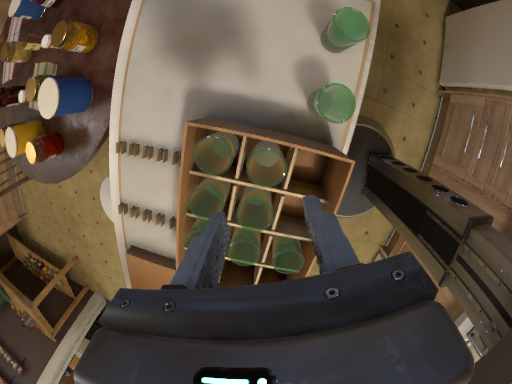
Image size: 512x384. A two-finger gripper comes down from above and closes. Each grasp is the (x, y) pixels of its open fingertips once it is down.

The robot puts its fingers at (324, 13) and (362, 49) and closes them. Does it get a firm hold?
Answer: Yes

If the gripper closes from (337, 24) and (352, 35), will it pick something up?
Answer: No

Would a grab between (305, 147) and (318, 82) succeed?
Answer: No

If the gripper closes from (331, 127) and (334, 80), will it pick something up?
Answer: Yes

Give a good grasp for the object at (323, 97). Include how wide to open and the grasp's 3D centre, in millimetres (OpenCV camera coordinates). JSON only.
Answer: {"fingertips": [[327, 77], [330, 129]], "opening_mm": 71, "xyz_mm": [97, -116, 257]}

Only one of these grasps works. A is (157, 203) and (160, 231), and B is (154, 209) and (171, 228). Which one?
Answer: A

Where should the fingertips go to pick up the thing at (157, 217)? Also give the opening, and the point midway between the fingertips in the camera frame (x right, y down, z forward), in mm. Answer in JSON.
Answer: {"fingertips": [[158, 229], [164, 206]], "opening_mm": 59, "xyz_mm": [-187, 52, 395]}

